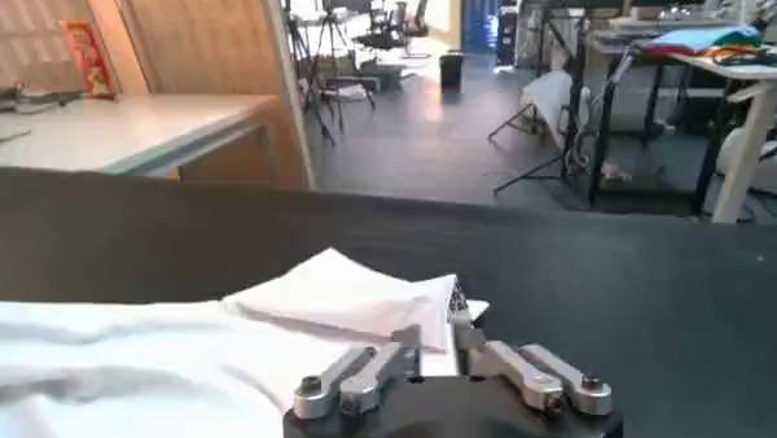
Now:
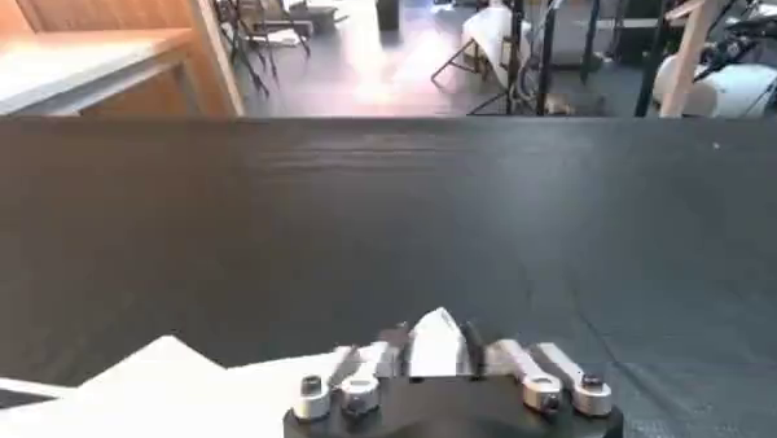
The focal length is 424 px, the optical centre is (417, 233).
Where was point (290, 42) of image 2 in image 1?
[358, 96]
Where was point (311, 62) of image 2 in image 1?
[375, 116]
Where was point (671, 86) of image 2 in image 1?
[735, 164]
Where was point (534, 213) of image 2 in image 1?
[570, 315]
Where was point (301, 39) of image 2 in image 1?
[367, 94]
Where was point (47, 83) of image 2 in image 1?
[156, 144]
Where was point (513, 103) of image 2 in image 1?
[568, 168]
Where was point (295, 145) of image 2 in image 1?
[358, 224]
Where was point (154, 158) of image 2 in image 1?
[237, 226]
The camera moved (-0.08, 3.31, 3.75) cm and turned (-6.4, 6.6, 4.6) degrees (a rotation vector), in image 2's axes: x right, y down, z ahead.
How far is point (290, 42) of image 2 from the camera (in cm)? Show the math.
In image 1: (358, 96)
Lens distortion: small
Without the rotation = (358, 96) rotated by (6.4, -6.6, -4.6) degrees = (290, 45)
Parallax in y = 45 − 42 = 3 px, too small to triangulate
Estimated depth ≈ 437.2 cm
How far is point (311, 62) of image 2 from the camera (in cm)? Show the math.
In image 1: (375, 116)
Lens distortion: small
Without the rotation = (375, 116) rotated by (6.4, -6.6, -4.6) degrees = (310, 66)
Parallax in y = 66 − 62 = 4 px, too small to triangulate
Estimated depth ≈ 381.3 cm
